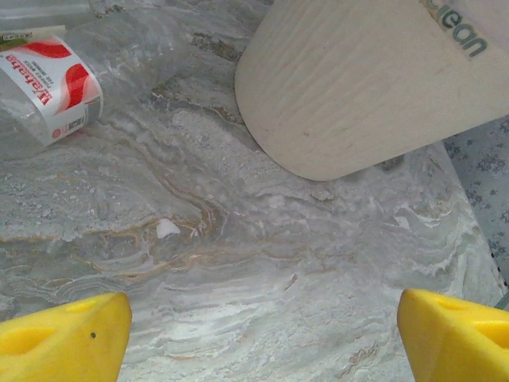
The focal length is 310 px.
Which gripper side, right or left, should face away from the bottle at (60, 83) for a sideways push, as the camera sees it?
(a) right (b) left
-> (a) right
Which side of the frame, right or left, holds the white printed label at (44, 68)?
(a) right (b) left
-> (b) left
